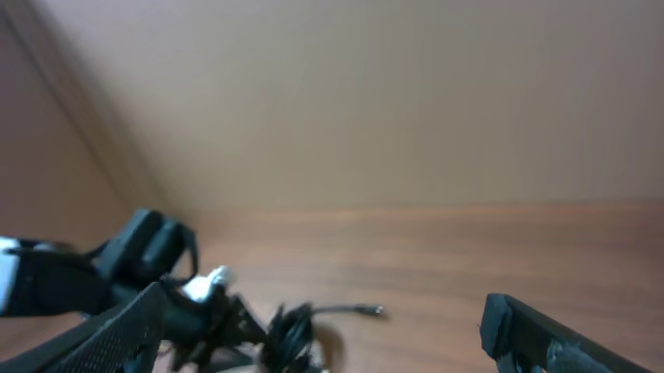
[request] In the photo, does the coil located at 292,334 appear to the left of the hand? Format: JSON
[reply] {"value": true}
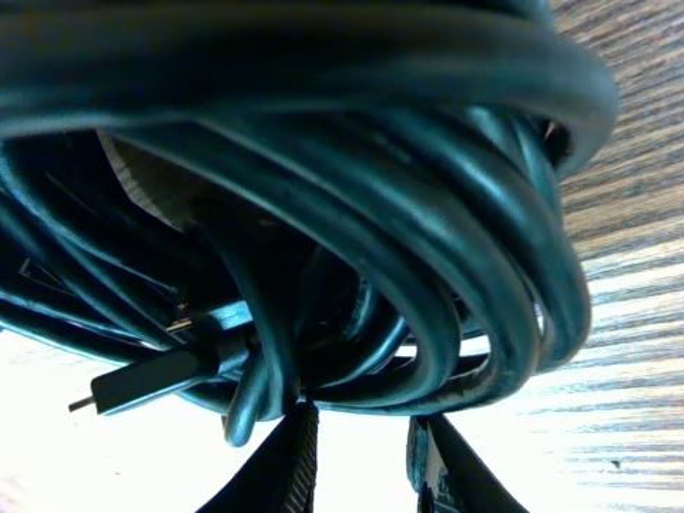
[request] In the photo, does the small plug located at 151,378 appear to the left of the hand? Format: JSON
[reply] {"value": true}
